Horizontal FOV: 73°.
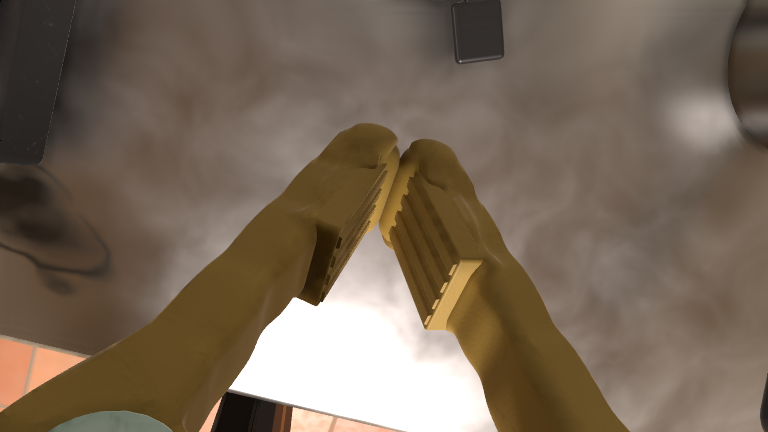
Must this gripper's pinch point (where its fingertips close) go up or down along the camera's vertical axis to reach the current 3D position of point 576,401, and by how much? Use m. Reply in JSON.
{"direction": "down", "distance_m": 0.039}

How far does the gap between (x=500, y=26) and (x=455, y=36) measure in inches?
0.92

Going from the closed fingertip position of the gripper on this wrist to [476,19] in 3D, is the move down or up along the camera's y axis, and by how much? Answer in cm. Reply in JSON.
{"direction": "up", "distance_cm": 8.8}

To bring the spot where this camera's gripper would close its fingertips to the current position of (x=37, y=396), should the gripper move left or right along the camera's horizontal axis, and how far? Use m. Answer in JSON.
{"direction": "left", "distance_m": 0.041}

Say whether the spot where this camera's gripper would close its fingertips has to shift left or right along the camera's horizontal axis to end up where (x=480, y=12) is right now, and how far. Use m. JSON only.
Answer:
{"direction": "right", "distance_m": 0.047}

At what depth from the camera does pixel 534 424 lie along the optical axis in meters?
0.083

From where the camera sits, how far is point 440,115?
1.007ft

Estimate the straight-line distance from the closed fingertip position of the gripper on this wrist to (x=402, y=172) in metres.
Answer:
0.013

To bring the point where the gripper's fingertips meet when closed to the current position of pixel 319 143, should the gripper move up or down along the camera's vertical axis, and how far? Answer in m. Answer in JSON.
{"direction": "up", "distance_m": 0.032}

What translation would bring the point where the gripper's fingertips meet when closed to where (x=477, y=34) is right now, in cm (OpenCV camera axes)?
(4.6, -8.1, 12.3)

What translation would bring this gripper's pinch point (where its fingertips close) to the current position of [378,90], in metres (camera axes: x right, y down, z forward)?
(-0.005, -0.063, 0.164)

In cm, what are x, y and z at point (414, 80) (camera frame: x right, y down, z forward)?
(1.8, -7.9, 30.1)

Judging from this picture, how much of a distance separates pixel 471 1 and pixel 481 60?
0.029m

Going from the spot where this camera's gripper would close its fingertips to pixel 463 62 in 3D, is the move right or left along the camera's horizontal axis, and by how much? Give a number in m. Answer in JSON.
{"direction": "right", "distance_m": 0.039}

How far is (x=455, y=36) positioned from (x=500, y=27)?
23 mm

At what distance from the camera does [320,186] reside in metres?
0.105

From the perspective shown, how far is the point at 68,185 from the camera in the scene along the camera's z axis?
11.57 inches

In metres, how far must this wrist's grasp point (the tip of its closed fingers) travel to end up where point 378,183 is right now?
0.021

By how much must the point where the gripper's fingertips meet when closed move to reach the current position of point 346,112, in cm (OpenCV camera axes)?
(-2.3, -5.0, 16.5)

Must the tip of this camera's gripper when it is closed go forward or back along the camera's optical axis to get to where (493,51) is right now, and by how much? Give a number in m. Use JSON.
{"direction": "forward", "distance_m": 0.126}
